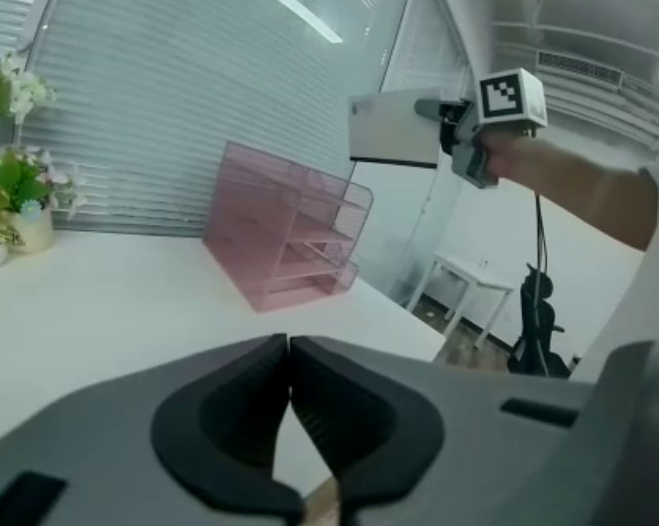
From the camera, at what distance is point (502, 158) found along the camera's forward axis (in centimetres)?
27.4

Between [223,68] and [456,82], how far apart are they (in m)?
1.822

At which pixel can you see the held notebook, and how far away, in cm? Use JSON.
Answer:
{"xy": [391, 126], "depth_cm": 39.9}

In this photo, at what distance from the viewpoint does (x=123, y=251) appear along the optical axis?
393 millimetres

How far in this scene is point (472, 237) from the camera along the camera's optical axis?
2875mm

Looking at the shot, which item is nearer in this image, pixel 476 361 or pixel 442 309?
pixel 476 361

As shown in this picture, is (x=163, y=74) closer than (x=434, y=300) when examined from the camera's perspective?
Yes

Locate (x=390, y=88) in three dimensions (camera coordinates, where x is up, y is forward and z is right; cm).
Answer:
(77.1, 90.2, 30.3)

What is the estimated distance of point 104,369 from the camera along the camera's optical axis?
202 millimetres

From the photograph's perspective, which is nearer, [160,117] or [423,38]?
[160,117]

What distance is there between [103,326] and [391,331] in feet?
1.891

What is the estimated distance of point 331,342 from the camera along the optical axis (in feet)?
0.339

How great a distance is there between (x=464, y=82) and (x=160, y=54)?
2196 mm

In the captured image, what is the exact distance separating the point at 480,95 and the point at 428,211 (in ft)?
6.171

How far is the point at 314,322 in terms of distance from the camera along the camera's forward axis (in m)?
0.497

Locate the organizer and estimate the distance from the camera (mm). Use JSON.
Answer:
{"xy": [282, 225], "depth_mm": 391}

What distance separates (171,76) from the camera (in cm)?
35.4

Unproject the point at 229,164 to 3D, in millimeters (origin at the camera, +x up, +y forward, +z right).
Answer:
(230, 493, -234)

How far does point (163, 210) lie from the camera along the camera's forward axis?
0.507 meters
